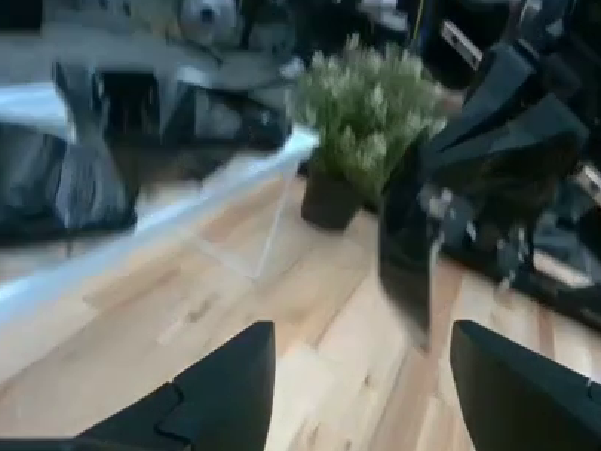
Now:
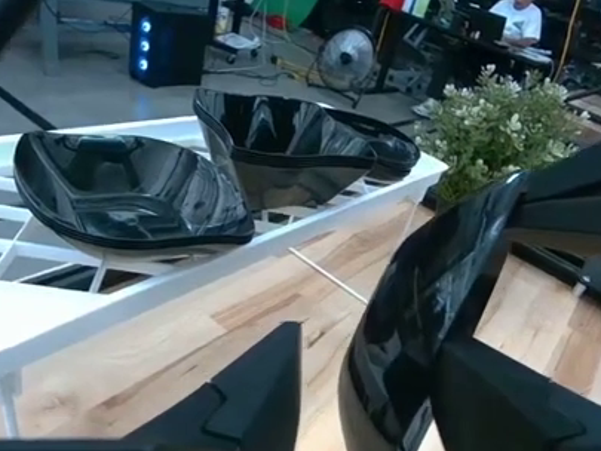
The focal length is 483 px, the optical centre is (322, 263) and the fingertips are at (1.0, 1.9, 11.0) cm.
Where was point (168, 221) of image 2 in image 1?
[40, 213]
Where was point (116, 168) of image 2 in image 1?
out of view
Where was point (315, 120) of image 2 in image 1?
[187, 99]
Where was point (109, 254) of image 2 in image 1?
out of view
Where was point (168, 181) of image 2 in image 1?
[34, 168]
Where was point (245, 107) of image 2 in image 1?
[114, 88]
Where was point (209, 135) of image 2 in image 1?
[75, 116]
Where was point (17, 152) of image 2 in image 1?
out of view
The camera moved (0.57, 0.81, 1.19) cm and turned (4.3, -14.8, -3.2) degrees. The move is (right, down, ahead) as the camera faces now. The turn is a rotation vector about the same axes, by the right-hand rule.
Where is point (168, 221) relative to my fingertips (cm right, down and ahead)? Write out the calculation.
Same point in image 1: (40, 213)
Lens distortion: small, but there's too little parallax to triangulate reliably
Depth ≈ 19.9 cm
Right of the camera = (x − centre x) × depth ÷ focal length = (168 − 322) × 19.9 ÷ 483 = -6.3 cm
Down from the camera = (y − centre y) × depth ÷ focal length = (221 − 263) × 19.9 ÷ 483 = -1.7 cm
From the fingertips = (right, down, depth) − fingertips = (-6.3, -1.7, 19.9) − (1.0, 1.9, 11.0) = (-7.3, -3.6, 8.9) cm
Is that point where the fingertips would close? no
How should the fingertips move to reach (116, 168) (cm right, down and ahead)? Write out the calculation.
Same point in image 1: out of view, so can't triangulate
Depth ≈ 22.5 cm
Right of the camera = (x − centre x) × depth ÷ focal length = (116 − 322) × 22.5 ÷ 483 = -9.6 cm
Down from the camera = (y − centre y) × depth ÷ focal length = (168 − 263) × 22.5 ÷ 483 = -4.4 cm
From the fingertips = (right, down, depth) − fingertips = (-9.6, -4.4, 22.5) − (1.0, 1.9, 11.0) = (-10.6, -6.3, 11.5) cm
Is that point where the fingertips would close? no
